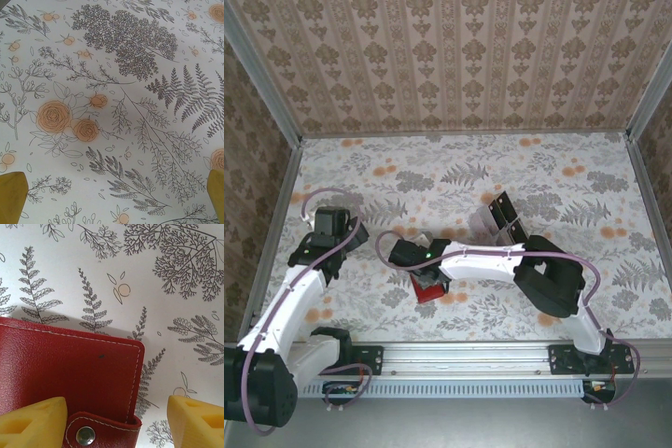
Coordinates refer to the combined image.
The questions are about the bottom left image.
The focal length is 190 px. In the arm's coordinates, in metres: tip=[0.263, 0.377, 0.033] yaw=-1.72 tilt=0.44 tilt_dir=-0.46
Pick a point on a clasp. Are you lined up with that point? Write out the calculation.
Clasp: at (85, 437)
Where the gripper would land: (117, 404)
Offset right in the picture ≈ -0.016 m
Offset up in the picture ≈ -0.012 m
Picture right, in the arm's axes = (cos(yaw), sin(yaw)) = (cos(-1.72), sin(-1.72)) = (-0.149, -0.989)
Picture up, in the arm's axes = (-sin(yaw), cos(yaw)) = (0.989, -0.149)
Move = offset right · picture right + offset up · picture up = -0.016 · (-0.149, -0.989) + (-0.012) · (0.989, -0.149) = (-0.009, 0.018) m
Goal = tip + move = (0.263, 0.377) + (-0.009, 0.018) = (0.254, 0.395) m
Distance to move = √((-0.009)² + 0.018²) = 0.02012 m
Lined up (within 0.02 m)? 0.02012 ≥ 0.02, so no
